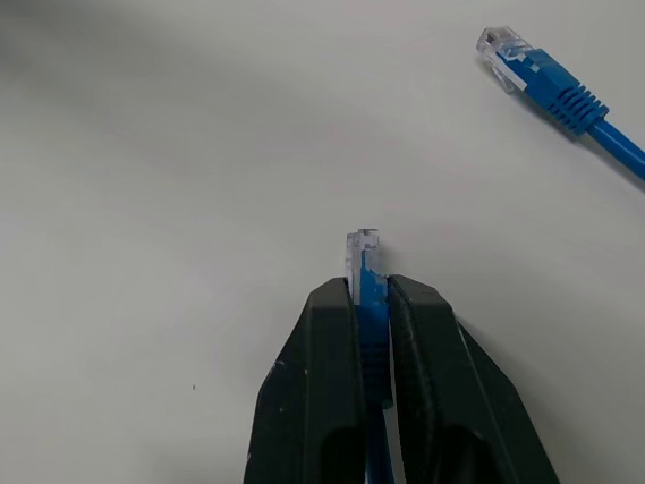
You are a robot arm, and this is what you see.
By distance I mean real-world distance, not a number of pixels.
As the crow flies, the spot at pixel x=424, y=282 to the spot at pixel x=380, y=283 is 2.9 cm.
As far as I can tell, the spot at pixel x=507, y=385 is 6.4 cm from the camera.
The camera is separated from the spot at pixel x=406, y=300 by 8.0 cm.
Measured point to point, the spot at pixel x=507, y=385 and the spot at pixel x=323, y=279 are 6.3 cm apart.
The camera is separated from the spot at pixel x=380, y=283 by 9.3 cm.
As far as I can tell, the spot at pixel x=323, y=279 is 12.0 cm from the camera.
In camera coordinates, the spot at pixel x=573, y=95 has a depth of 12.1 cm.
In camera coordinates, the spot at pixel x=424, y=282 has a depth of 11.8 cm.
